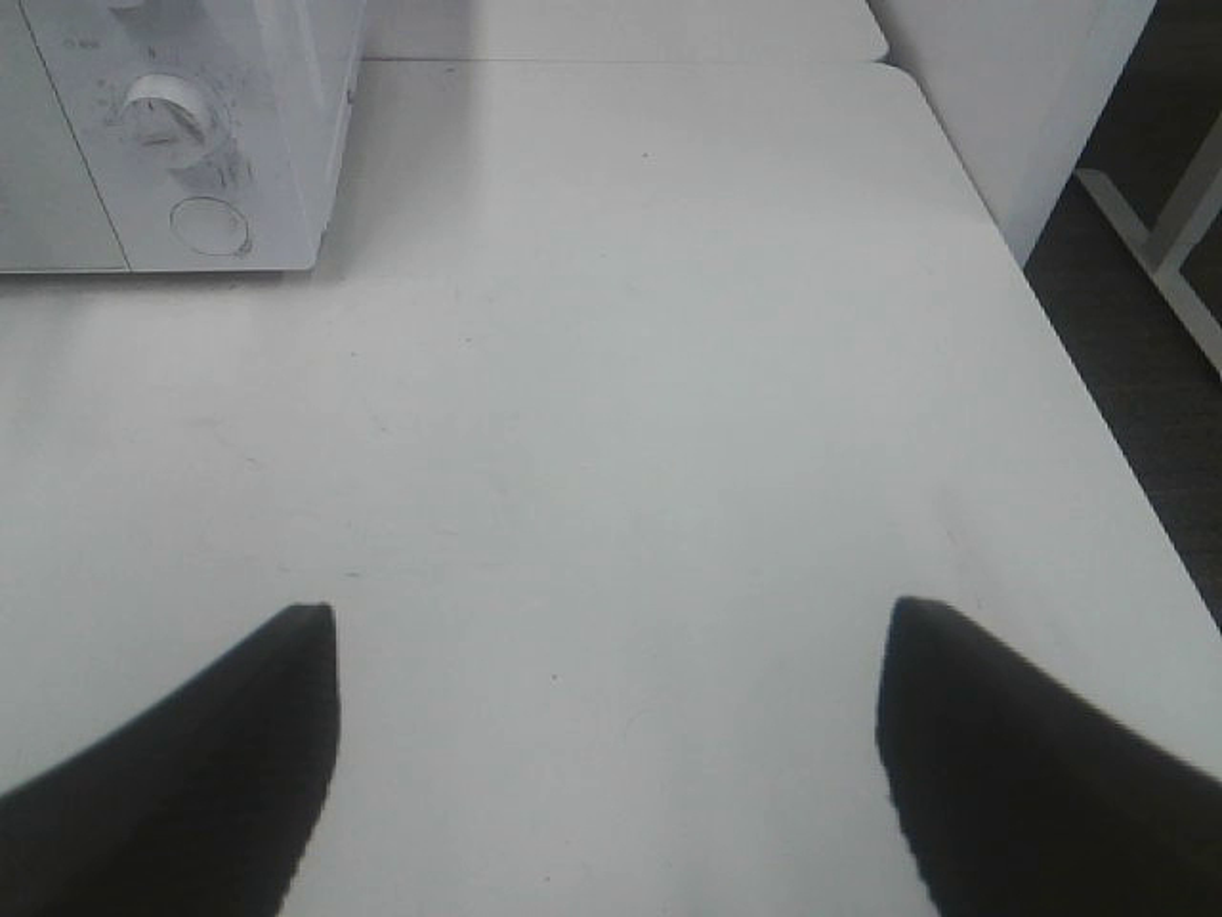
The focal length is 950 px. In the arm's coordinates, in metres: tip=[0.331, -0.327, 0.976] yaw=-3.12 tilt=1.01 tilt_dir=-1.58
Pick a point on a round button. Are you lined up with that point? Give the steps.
Round button: pixel (210, 224)
Where the gripper would land if lowered vertically: below the picture
Error right in the picture ≈ -0.179 m
Error up in the picture ≈ 0.319 m
Picture right, in the arm's axes = (cos(yaw), sin(yaw)) = (cos(-3.12), sin(-3.12)) = (-1.000, -0.022)
Picture up, in the arm's axes = (-sin(yaw), cos(yaw)) = (0.022, -1.000)
Move = error right · picture right + error up · picture up = -0.179 · (-1.000, -0.022) + 0.319 · (0.022, -1.000) = (0.186, -0.315) m
Goal = tip + move = (0.331, -0.327) + (0.186, -0.315) = (0.517, -0.642) m
Distance to move = √(0.186² + (-0.315)²) = 0.366 m
Lined up (within 0.02 m)? 0.366 ≥ 0.02, so no
